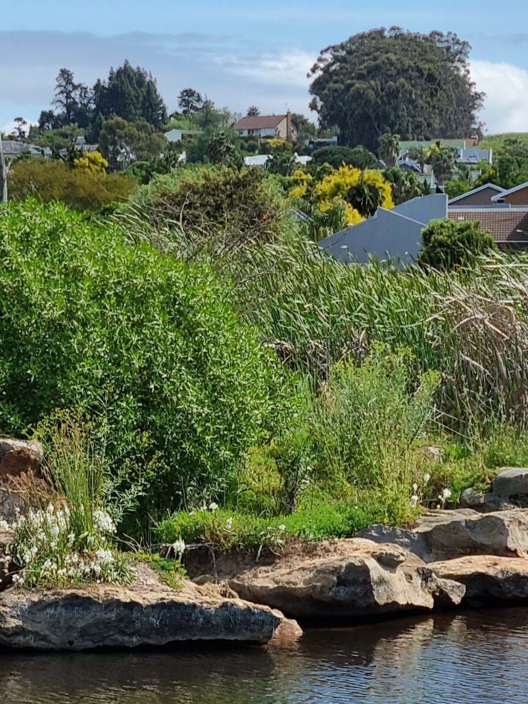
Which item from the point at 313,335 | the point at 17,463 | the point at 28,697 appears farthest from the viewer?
the point at 313,335

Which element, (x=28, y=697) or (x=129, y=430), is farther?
(x=129, y=430)

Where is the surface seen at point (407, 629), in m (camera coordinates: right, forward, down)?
(1.08, 11.27, 2.09)

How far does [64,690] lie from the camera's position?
9.40m

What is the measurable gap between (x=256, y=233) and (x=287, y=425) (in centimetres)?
789

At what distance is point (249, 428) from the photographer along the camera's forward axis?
12411mm

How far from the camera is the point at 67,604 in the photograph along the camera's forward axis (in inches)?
406

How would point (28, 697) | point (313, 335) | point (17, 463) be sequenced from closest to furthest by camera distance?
point (28, 697) < point (17, 463) < point (313, 335)

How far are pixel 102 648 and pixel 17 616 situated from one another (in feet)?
2.10

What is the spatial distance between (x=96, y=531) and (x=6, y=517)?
0.86 m

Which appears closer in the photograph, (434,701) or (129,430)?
(434,701)

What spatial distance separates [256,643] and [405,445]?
3.21 m

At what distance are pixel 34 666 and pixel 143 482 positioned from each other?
7.04 ft

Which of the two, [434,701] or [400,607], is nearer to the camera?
[434,701]

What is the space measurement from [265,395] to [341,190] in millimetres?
56221

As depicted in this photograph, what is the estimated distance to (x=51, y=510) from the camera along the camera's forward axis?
10614 millimetres

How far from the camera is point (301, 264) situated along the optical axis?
1748cm

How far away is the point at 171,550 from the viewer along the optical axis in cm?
1159

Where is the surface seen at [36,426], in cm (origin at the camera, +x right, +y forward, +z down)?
(-183, 1185, 60)

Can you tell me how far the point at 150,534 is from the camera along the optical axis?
12.0 metres

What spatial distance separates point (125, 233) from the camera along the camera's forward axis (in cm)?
1528

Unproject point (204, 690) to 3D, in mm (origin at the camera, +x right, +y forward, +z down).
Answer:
(-382, 9472, 2142)

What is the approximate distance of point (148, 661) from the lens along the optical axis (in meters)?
10.2
